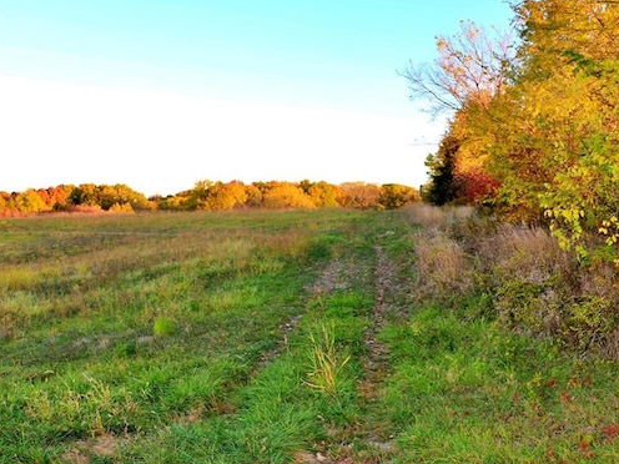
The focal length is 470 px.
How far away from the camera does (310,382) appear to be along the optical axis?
5.72 meters

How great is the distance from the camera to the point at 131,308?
1012 centimetres

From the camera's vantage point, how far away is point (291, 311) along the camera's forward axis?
9.43 m

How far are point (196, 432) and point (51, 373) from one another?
3114 millimetres

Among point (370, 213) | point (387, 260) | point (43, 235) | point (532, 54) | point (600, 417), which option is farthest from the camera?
point (370, 213)

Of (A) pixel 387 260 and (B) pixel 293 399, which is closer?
(B) pixel 293 399

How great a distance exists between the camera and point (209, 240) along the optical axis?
69.5 ft

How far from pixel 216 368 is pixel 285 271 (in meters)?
7.22

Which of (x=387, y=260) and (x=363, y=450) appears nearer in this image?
(x=363, y=450)

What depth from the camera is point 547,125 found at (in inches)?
262

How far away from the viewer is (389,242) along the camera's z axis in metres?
18.5

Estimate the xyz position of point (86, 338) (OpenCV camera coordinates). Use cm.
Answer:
(-393, 188, 823)

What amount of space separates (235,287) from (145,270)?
13.9 ft

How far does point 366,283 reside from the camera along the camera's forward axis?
1160 cm

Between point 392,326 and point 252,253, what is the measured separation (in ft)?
27.1

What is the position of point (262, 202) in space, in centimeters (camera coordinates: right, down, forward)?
(-739, -463, 7347)

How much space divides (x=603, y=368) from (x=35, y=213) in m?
67.2

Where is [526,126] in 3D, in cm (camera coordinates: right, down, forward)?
(452, -221, 978)

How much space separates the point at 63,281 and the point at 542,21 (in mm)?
13913

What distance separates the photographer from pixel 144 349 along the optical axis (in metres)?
7.35

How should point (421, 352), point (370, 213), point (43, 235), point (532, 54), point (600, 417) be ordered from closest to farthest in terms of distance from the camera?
point (600, 417) < point (421, 352) < point (532, 54) < point (43, 235) < point (370, 213)

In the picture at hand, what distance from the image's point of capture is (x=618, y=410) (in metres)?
4.42

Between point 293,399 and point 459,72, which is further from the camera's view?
point 459,72
